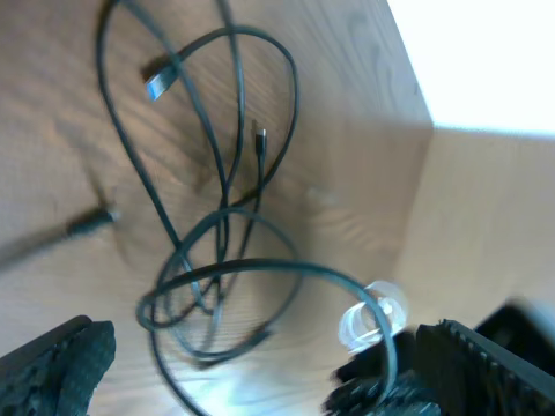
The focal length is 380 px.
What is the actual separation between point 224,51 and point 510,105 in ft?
2.29

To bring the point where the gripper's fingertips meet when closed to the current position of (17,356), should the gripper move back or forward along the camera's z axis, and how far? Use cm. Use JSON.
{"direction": "back", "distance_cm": 2.8}

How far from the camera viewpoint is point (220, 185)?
328mm

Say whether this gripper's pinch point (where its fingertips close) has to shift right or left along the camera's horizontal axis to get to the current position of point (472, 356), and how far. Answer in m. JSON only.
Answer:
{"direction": "right", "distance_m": 0.044}

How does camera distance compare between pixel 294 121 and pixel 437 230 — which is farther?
pixel 437 230

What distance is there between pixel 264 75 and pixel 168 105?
0.12 meters

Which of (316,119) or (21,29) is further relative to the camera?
(316,119)

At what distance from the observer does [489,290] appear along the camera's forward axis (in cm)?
81.1

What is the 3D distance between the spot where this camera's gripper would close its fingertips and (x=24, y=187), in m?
0.17

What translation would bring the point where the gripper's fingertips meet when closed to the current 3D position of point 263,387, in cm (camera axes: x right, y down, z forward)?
(-1.5, 19.6, 38.2)

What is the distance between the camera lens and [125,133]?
0.24m

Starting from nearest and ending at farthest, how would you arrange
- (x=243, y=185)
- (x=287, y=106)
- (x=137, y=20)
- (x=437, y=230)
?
(x=137, y=20)
(x=243, y=185)
(x=287, y=106)
(x=437, y=230)

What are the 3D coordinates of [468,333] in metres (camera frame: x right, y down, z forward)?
(0.043, 0.029, 0.086)

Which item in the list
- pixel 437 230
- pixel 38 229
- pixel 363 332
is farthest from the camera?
pixel 437 230

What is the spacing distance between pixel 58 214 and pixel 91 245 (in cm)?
3.2

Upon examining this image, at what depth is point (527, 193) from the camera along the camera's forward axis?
0.81 meters

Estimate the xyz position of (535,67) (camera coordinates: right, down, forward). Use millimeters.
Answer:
(430, -234, 631)

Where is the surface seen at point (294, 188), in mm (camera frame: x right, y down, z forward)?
(19, -22, 438)

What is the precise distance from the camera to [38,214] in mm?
205

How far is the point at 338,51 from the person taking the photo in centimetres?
45.9

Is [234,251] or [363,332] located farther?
[363,332]

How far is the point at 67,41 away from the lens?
20.0 cm

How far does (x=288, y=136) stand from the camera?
0.41 m

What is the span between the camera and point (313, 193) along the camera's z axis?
48.3 cm

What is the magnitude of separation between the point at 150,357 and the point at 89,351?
0.781 feet

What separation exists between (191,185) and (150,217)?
0.146 ft

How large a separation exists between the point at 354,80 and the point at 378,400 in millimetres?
443
